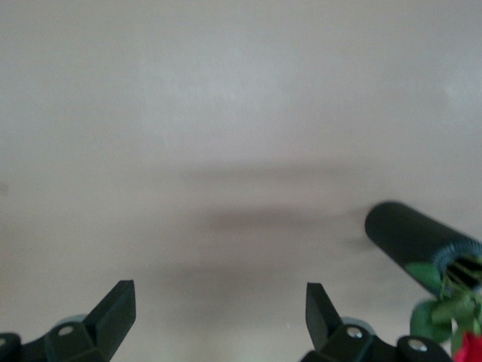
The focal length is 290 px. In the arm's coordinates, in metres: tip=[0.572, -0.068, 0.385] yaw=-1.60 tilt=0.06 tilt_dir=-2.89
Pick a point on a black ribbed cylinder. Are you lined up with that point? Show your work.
Black ribbed cylinder: pixel (410, 237)
Going straight down, the gripper lands at: (231, 179)
Offset right in the picture ~ 0.270 m
Offset up in the picture ~ -0.071 m
Picture right, in the arm's axes = (cos(yaw), sin(yaw)) = (cos(-1.60), sin(-1.60)) = (-0.029, -1.000)
Picture up, in the arm's axes = (-sin(yaw), cos(yaw)) = (1.000, -0.029)
Move = offset right * picture right + offset up * picture up = 0.270 * (-0.029, -1.000) + (-0.071) * (1.000, -0.029) = (-0.079, -0.268) m
Goal = tip + move = (0.572, -0.068) + (-0.079, -0.268) = (0.493, -0.336) m
Length of the move = sqrt((-0.079)**2 + (-0.268)**2) = 0.279 m
Lined up (within 0.02 m)? 0.279 >= 0.02, so no
